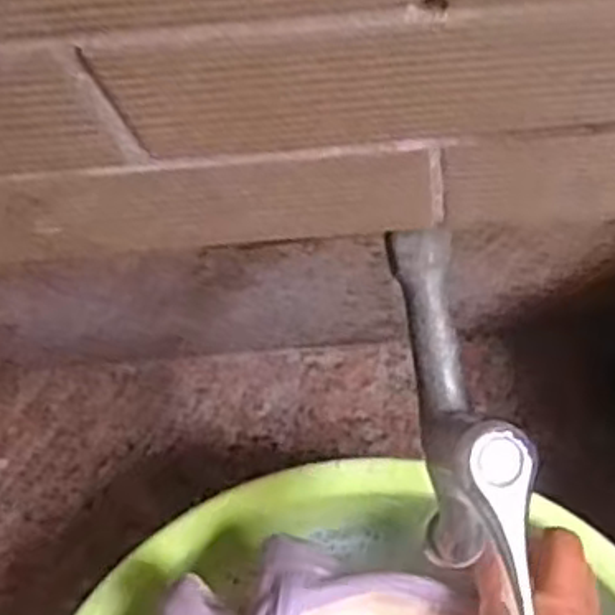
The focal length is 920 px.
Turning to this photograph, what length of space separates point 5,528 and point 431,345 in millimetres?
406

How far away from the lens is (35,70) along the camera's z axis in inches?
8.34

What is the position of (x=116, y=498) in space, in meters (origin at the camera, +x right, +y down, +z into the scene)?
(-0.122, 0.127, 0.618)

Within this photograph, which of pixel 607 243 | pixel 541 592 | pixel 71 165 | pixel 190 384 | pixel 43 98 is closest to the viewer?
pixel 43 98

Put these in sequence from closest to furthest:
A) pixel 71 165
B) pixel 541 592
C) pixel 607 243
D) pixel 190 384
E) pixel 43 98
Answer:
pixel 43 98
pixel 71 165
pixel 541 592
pixel 607 243
pixel 190 384

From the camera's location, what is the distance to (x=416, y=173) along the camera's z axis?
9.98 inches

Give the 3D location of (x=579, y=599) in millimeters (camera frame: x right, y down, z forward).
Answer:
(121, 130, 387)

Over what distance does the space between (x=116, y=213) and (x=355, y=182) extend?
0.067 m

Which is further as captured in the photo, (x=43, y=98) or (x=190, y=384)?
(x=190, y=384)

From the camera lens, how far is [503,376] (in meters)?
0.597

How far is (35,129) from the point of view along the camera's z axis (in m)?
0.233

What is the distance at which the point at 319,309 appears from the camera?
0.560 meters

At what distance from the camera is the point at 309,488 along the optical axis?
1.537ft

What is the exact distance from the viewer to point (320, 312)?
56.5 centimetres

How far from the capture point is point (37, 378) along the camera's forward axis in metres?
0.649

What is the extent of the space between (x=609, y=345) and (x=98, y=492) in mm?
348

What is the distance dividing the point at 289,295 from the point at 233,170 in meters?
0.280

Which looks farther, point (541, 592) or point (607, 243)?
point (607, 243)

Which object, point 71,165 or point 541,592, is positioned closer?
point 71,165

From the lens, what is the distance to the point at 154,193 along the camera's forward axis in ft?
0.866

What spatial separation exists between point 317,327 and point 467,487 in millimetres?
323

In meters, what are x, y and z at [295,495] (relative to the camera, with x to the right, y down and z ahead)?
(-0.005, 0.096, 0.467)

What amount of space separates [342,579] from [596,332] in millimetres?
279
